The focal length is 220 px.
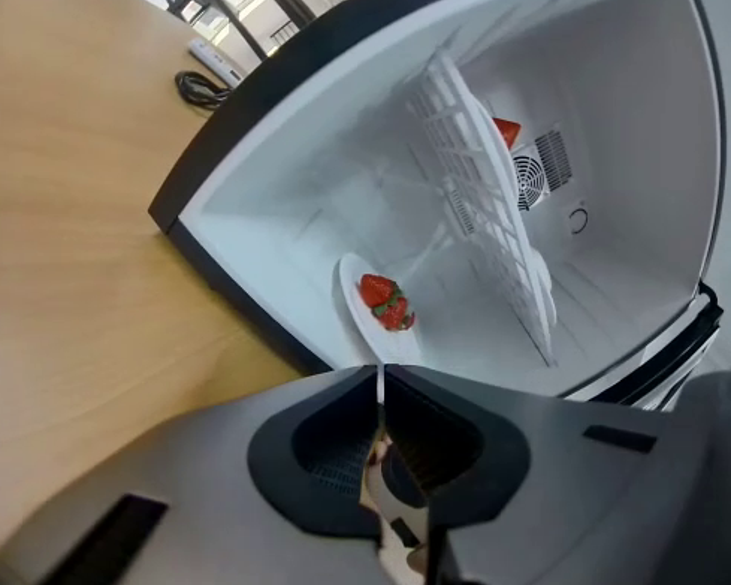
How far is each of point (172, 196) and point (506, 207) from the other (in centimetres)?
21.9

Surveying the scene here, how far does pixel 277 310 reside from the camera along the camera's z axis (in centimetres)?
15.7

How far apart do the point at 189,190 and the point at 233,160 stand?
3.7 cm

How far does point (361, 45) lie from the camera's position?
5.8 cm

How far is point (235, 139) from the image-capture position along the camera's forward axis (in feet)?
0.28

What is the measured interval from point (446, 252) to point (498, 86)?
0.25 metres

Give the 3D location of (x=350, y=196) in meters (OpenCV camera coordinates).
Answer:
(-0.022, -0.133, 0.296)

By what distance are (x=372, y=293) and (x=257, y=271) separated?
13.5 centimetres

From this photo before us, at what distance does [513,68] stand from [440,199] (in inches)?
8.24

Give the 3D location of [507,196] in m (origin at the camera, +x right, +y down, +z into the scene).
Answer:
(0.095, -0.061, 0.125)

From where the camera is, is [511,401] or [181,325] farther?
[181,325]

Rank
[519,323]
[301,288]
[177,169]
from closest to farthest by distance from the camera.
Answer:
[177,169] → [301,288] → [519,323]

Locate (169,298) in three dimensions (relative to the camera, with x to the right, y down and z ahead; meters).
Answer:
(-0.138, 0.009, 0.134)

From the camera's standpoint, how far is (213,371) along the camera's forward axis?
0.15m

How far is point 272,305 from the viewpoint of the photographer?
6.07 inches

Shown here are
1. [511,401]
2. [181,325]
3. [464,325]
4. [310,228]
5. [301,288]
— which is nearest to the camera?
[511,401]

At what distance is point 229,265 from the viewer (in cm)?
13.5

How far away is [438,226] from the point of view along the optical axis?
1.040 ft

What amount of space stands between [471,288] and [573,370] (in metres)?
0.21

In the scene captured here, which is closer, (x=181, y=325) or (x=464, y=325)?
(x=181, y=325)

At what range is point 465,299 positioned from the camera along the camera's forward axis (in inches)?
15.52

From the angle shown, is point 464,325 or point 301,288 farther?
point 464,325

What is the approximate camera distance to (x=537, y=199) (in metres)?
0.27
